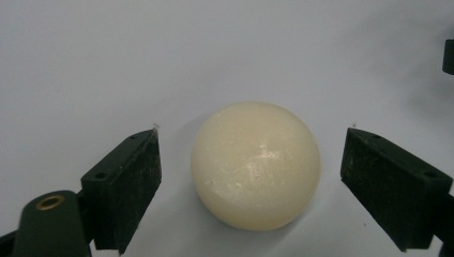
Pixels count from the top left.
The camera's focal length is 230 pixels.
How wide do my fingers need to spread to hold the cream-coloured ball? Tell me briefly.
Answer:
About 6.4 cm.
